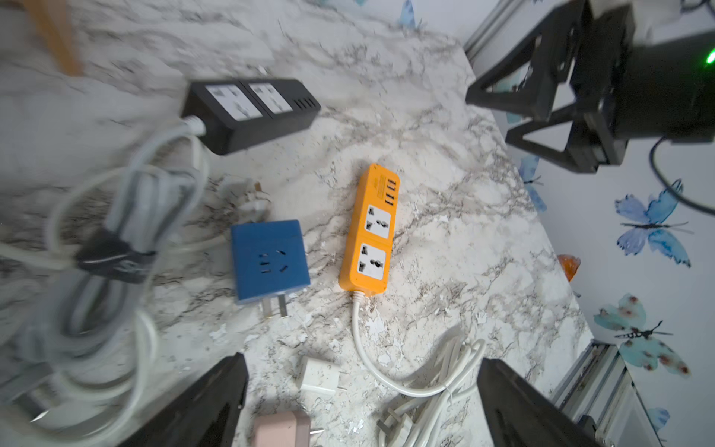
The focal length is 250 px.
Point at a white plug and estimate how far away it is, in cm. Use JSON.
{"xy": [318, 377], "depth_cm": 23.8}
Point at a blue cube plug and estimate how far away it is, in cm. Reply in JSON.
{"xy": [266, 244], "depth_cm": 21.9}
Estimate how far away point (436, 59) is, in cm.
56.0
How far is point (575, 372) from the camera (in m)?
0.457
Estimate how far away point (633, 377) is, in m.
0.532
